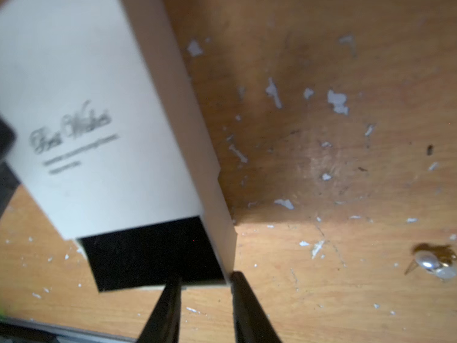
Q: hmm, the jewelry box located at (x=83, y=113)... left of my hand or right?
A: Left, that's it.
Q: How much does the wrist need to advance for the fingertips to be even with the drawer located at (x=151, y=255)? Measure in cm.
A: Approximately 0.5 cm.
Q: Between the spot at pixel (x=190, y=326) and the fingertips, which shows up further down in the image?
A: In the image, the spot at pixel (x=190, y=326) appears further down.
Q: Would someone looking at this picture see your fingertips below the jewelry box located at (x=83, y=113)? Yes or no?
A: Yes.
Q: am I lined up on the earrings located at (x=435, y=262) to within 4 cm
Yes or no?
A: No
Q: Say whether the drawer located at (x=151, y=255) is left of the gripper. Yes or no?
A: Yes
